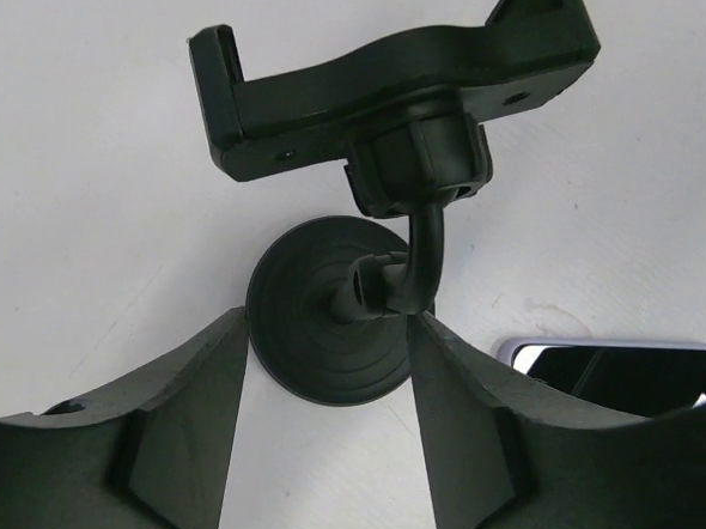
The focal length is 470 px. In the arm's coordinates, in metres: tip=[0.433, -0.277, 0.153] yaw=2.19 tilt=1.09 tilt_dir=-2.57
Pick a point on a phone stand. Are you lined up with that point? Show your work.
Phone stand: pixel (305, 359)
Going straight down, the gripper lands at: (309, 337)
Gap right in the picture ≈ -0.002 m
Gap up in the picture ≈ -0.013 m
Picture right, in the arm's axes = (cos(yaw), sin(yaw)) = (cos(2.19), sin(2.19)) = (-0.580, 0.814)
Picture up, in the arm's axes = (-sin(yaw), cos(yaw)) = (-0.814, -0.580)
Move = gap right · picture right + gap up · picture up = -0.002 · (-0.580, 0.814) + (-0.013) · (-0.814, -0.580) = (0.012, 0.006) m
New position = tip + move = (0.433, -0.277) + (0.012, 0.006) = (0.445, -0.271) m
Length of the move = √(0.012² + 0.006²) = 0.013 m
Lined up (within 0.02 m)? 0.013 < 0.02, so yes
